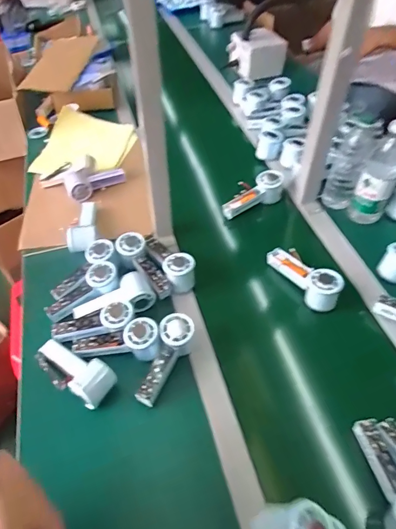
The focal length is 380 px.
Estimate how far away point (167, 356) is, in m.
0.617
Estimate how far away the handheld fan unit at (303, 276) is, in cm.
71.9
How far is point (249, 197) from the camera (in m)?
0.872
